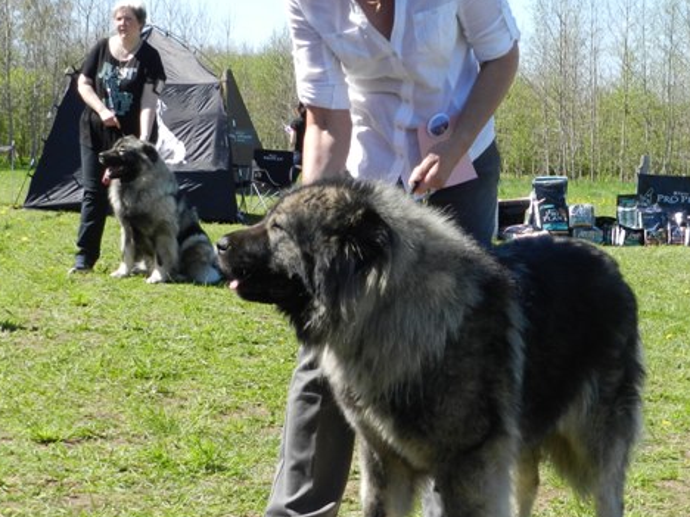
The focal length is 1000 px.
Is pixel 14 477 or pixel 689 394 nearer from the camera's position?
pixel 14 477

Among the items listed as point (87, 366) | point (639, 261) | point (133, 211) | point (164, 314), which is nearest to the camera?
point (87, 366)

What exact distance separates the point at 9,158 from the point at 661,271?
27342 millimetres

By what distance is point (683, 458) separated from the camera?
14.6ft

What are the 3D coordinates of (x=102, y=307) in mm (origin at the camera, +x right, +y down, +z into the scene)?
(-1835, 369, 7623)

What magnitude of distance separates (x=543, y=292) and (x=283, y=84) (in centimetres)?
3414

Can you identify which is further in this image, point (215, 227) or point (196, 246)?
point (215, 227)

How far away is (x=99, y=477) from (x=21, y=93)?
3628 centimetres

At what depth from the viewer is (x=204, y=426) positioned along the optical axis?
15.2ft

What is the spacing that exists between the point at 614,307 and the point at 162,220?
6.42 metres

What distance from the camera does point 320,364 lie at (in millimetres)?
2870

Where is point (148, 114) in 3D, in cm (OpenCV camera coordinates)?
(-173, -127, 888)

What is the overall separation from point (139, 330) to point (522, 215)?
9.92m

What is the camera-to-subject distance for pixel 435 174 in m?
2.98

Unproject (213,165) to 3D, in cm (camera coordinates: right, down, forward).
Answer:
(-192, -136, 1467)

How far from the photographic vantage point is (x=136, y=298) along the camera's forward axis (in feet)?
26.8

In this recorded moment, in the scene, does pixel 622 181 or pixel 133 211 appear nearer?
pixel 133 211

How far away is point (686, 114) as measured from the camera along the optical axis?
124 ft

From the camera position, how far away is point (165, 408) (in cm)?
498

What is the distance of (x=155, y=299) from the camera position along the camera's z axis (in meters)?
8.15

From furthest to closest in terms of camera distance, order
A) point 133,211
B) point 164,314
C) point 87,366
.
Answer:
point 133,211 > point 164,314 > point 87,366

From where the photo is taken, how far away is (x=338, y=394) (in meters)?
2.81

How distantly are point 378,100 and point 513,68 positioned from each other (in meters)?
0.46
